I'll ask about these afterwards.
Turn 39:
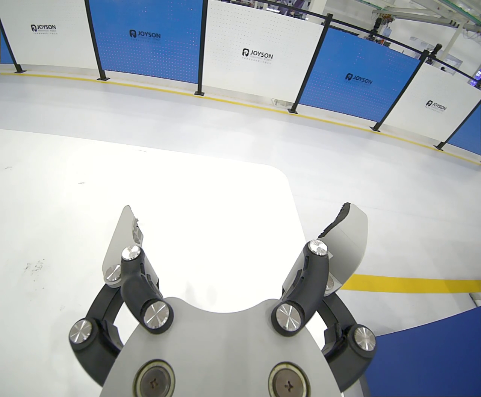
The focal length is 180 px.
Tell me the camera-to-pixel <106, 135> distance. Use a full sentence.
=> The distance between the lens and pixel <106, 135> is 155.9 cm.
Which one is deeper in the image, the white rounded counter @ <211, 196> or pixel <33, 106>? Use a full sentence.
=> Out of pixel <33, 106> and the white rounded counter @ <211, 196>, the one further from the camera is pixel <33, 106>.
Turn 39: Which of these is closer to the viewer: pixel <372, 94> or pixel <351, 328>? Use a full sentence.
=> Comparing how far pixel <372, 94> and pixel <351, 328> are from the camera, the nearer is pixel <351, 328>.
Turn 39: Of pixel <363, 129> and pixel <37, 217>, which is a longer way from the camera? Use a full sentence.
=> Of the pair pixel <363, 129> and pixel <37, 217>, the one farther out is pixel <363, 129>.
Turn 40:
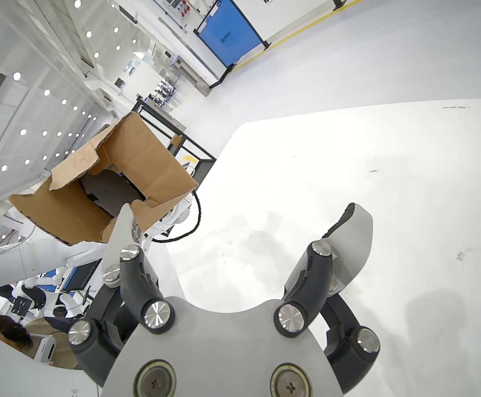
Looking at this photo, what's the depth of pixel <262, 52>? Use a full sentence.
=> The range from the camera to pixel <262, 52> is 315.2 cm.
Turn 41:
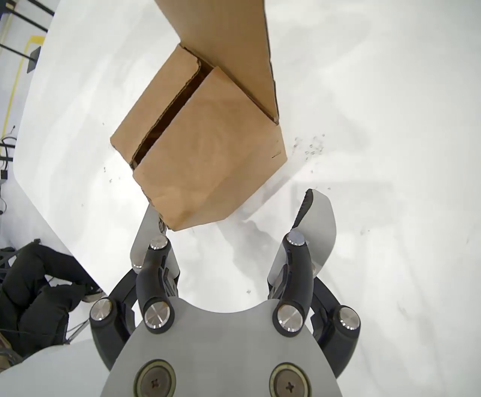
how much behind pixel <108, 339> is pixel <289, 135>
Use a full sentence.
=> Relative to the camera, pixel <289, 135> is deeper than pixel <108, 339> by 9.6 cm.
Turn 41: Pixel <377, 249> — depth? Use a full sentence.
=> Pixel <377, 249> appears at a camera distance of 13.1 cm.
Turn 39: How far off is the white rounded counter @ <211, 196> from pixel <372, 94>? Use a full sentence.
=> The direct distance between pixel <372, 94> and the white rounded counter @ <211, 196> works out to 313.8 cm.
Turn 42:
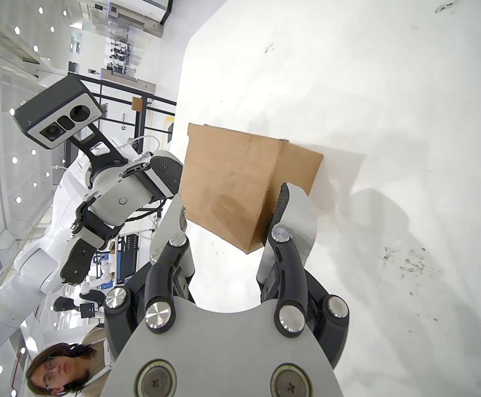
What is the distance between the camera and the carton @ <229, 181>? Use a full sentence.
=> The range from the camera to the carton @ <229, 181> is 13.3 cm.
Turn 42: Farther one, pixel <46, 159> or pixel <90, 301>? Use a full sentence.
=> For pixel <46, 159> versus pixel <90, 301>, the deeper object is pixel <46, 159>.
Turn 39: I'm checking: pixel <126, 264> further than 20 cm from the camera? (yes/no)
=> no
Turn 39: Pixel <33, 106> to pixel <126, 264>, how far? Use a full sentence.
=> The 3D distance between pixel <33, 106> and pixel <126, 264> comes to 267.8 cm.
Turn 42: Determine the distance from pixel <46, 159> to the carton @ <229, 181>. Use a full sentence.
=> Measured in 3D, the distance from pixel <46, 159> to the carton @ <229, 181> is 644.1 cm.
